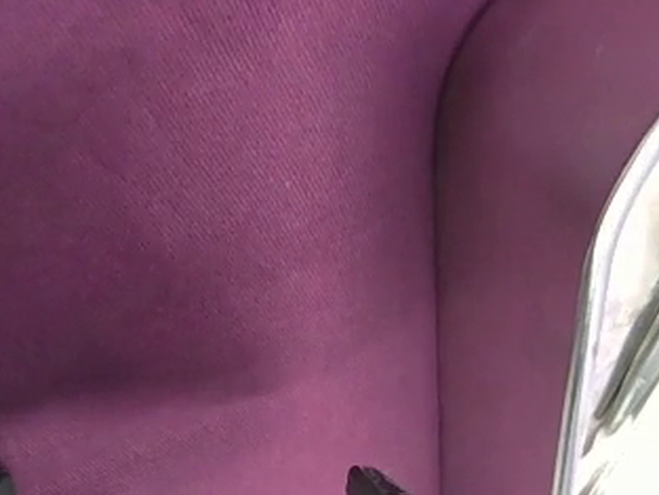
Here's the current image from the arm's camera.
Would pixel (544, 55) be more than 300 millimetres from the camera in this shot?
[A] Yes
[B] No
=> [B]
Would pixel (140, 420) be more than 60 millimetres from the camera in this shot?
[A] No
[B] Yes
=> [B]
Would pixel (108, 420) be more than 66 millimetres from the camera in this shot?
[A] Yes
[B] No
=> [A]
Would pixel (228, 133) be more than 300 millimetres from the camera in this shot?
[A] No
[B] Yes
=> [A]
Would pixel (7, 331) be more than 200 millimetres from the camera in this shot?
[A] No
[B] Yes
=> [A]
